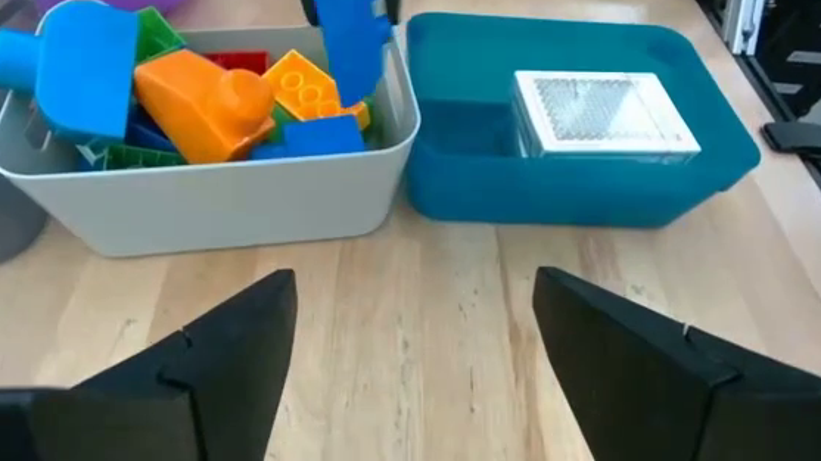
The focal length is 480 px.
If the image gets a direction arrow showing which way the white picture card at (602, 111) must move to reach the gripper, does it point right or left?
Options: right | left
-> left
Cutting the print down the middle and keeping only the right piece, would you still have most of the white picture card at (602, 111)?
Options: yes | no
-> yes
